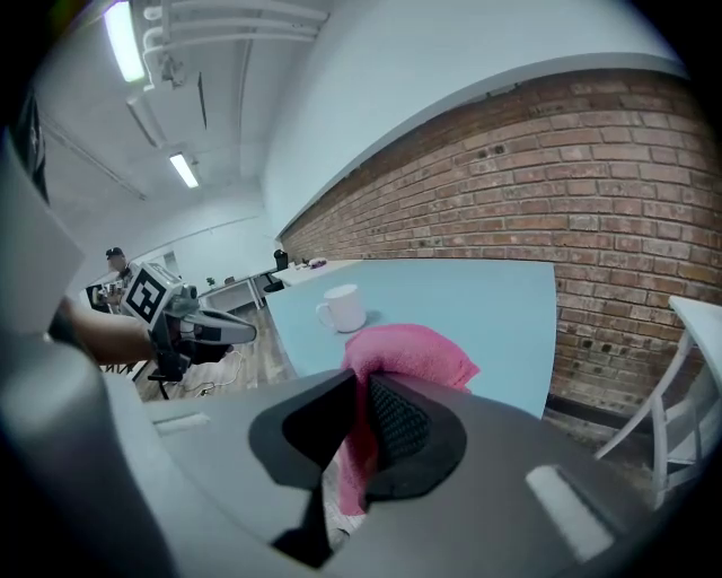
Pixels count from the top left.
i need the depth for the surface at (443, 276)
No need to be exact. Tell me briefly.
The surface at (443, 276) sits about 58 cm away.
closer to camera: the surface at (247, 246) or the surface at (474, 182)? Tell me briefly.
Should be the surface at (474, 182).
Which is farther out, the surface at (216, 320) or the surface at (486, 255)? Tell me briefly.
The farther one is the surface at (486, 255).
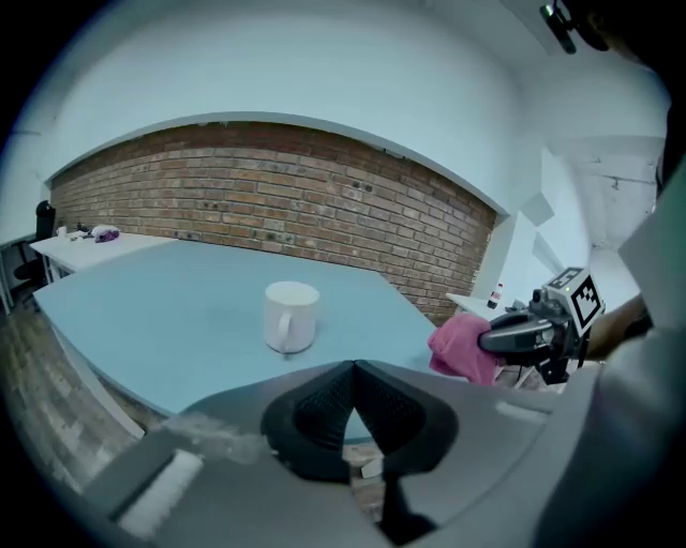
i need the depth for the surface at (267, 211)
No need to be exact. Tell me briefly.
The surface at (267, 211) sits about 73 cm away.
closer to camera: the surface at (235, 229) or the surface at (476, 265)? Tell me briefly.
Should be the surface at (235, 229).
